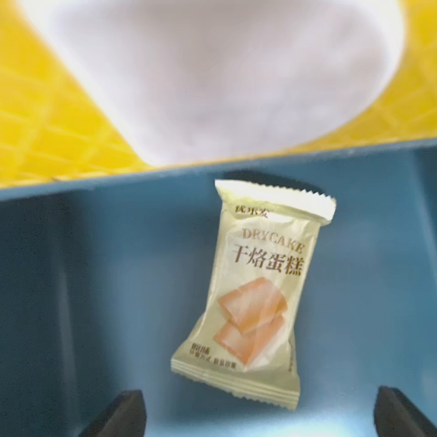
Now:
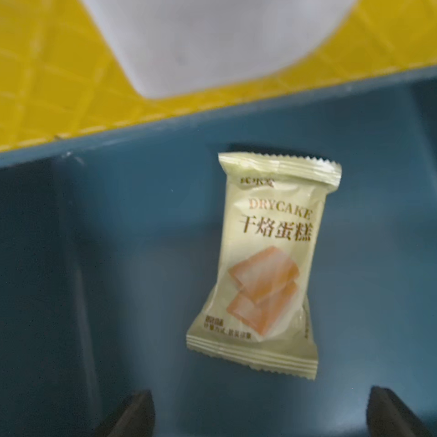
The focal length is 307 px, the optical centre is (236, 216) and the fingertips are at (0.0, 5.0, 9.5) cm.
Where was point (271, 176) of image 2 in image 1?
[266, 206]
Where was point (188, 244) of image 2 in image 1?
[178, 261]
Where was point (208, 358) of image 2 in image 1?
[192, 381]
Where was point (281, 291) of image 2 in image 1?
[269, 323]
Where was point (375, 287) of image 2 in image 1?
[357, 317]
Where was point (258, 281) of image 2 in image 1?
[246, 311]
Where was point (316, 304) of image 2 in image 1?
[301, 335]
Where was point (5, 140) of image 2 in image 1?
[0, 179]
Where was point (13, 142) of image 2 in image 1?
[8, 181]
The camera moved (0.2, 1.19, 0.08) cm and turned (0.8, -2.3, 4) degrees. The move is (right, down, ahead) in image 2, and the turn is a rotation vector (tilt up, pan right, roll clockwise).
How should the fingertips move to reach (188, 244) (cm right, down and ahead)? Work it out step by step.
Same point in image 1: (178, 261)
Lens distortion: small, but non-square pixels can throw off triangulation
Depth by eye: about 17.8 cm
Right of the camera = (x - centre x) * depth / focal length = (188 - 236) * 17.8 / 307 = -2.8 cm
Down from the camera = (y - centre y) * depth / focal length = (244 - 216) * 17.8 / 307 = 1.6 cm
Offset = (right, down, depth) - fingertips = (-2.8, 1.6, 17.8) - (0.0, 5.0, 9.5) = (-2.8, -3.4, 8.3) cm
Between the fingers? no
